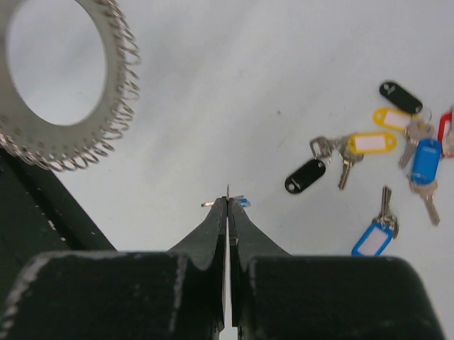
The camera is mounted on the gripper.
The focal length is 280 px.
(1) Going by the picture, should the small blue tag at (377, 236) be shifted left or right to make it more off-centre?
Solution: right
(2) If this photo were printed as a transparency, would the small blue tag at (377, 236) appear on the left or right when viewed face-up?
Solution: right
